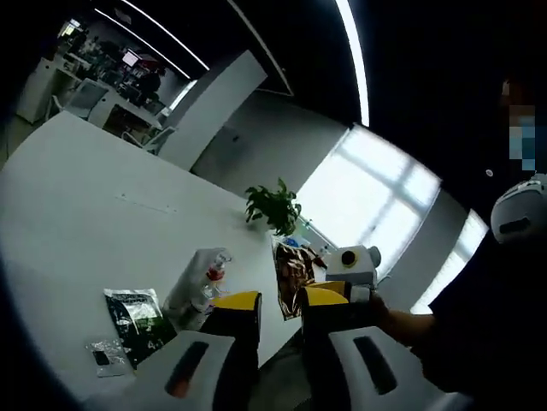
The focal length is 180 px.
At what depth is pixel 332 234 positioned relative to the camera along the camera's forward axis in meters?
2.428

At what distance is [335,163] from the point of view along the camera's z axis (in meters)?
2.646

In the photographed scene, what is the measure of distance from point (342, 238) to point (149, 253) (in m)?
2.360

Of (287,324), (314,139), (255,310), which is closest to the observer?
(255,310)

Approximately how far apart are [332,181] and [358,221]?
0.709 meters

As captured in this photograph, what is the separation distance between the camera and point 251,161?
3.191 metres

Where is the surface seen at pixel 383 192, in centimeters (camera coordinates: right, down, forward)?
(150.1, -18.6, 224.3)

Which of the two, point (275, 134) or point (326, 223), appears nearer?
point (326, 223)

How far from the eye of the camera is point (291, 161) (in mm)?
2901

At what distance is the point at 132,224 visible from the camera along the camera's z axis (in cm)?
38.0

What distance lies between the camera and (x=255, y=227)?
1.136 m

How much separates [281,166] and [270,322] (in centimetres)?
267.9

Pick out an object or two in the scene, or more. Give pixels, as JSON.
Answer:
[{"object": "white table", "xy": [78, 215]}]

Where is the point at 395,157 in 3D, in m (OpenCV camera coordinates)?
(1.794, -0.732, 2.256)

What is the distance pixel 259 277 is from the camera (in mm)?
662

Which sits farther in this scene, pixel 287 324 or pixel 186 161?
pixel 186 161

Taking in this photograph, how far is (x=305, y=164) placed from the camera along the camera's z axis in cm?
279.0

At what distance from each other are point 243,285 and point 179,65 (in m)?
6.240
